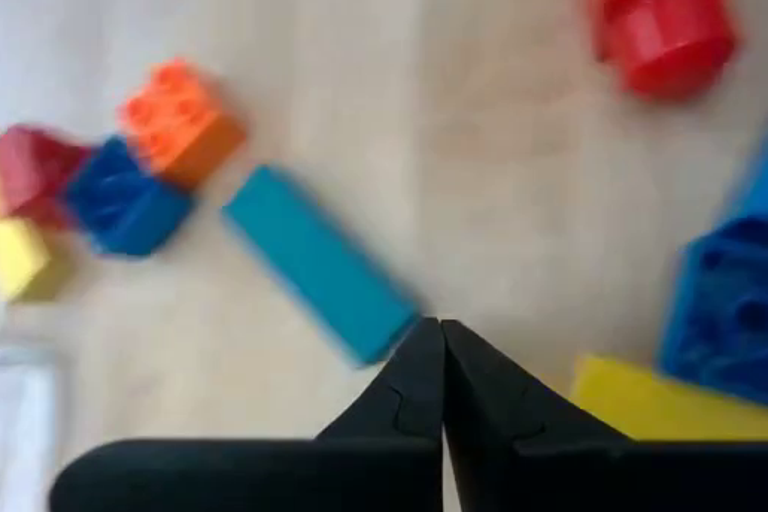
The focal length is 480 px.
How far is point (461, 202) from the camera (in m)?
0.148
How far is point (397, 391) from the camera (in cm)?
7.1
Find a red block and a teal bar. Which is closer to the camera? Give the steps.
Red block: at (665, 38), depth ≈ 11.0 cm
Teal bar: at (318, 263), depth ≈ 14.7 cm
Comparison: 11.0 < 14.7
Closer: red block
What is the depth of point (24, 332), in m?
0.204
